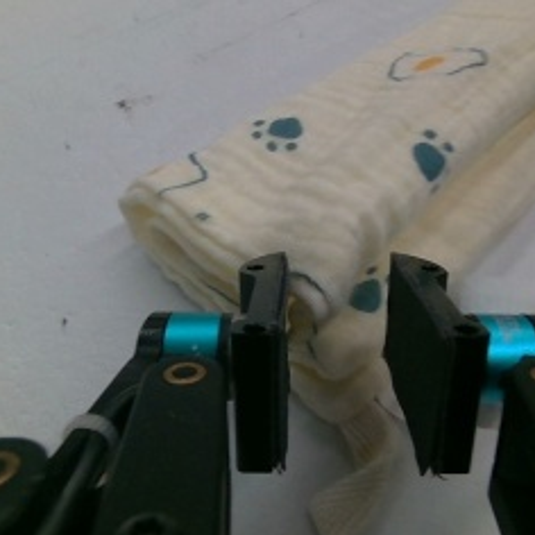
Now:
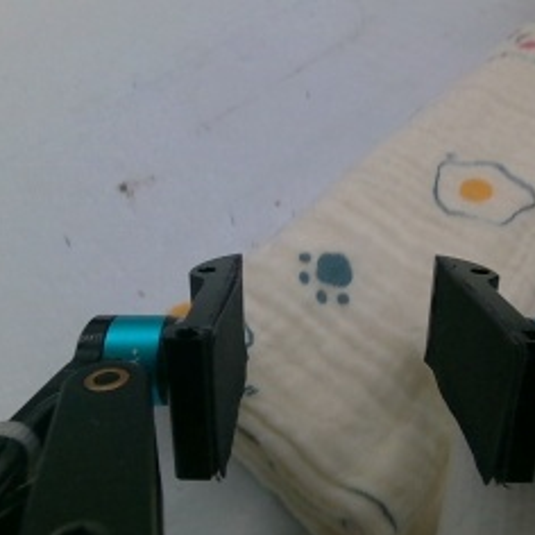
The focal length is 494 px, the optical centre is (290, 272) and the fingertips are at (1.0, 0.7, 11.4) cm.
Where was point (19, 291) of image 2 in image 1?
[20, 185]
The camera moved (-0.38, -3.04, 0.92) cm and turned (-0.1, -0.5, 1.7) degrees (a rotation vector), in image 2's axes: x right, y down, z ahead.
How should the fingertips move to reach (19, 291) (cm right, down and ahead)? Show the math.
In image 1: (20, 185)
Lens distortion: small
With the camera's turn undone = (20, 185) rotated by (0.1, 0.5, -1.7) degrees = (23, 192)
Parallax in y = 192 - 291 = -99 px
Pixels from centre = 192 - 272 = -80 px
Depth = (focal length * move down - pixels from centre * move ahead) / parallax = (494 * (-3.04) - (-80) * 0.92) / (-99) = (-1501.76 - (-73.6)) / (-99) = -1428.16 / (-99) = 14.4 cm
Right of the camera = (x - centre x) * depth / focal length = (19 - 290) * 14.4 / 494 = -7.9 cm
Down from the camera = (y - centre y) * depth / focal length = (291 - 272) * 14.4 / 494 = 0.6 cm
From the fingertips = (right, down, depth) - fingertips = (-7.9, 0.6, 14.4) - (1.0, 0.7, 11.4) = (-8.9, -0.1, 3.0) cm
If I closed now, would that point be between the fingertips? no
